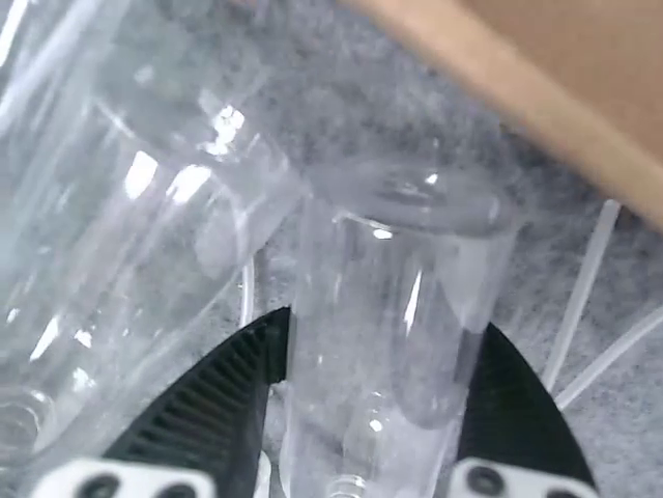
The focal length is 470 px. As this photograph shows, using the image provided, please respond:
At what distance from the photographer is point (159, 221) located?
119 mm

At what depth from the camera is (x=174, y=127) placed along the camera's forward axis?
10.9 cm

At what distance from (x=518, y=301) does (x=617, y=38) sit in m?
0.066

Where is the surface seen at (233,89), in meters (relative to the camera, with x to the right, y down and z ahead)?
(-0.024, -0.036, 0.106)

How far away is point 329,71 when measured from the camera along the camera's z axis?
0.104 meters

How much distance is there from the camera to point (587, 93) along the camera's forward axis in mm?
103

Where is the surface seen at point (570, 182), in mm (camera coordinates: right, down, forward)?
(55, -16, 113)

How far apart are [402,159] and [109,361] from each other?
102 millimetres

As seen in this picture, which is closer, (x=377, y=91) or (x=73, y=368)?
(x=377, y=91)

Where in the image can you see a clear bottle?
(399, 281)

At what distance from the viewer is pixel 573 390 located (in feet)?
0.457

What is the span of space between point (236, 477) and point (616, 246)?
0.343 ft

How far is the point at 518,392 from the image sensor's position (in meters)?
0.097

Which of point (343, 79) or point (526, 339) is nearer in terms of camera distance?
point (343, 79)

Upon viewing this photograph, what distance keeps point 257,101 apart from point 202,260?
0.044 meters

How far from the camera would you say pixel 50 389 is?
5.56 inches

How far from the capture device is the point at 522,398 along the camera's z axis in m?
0.096
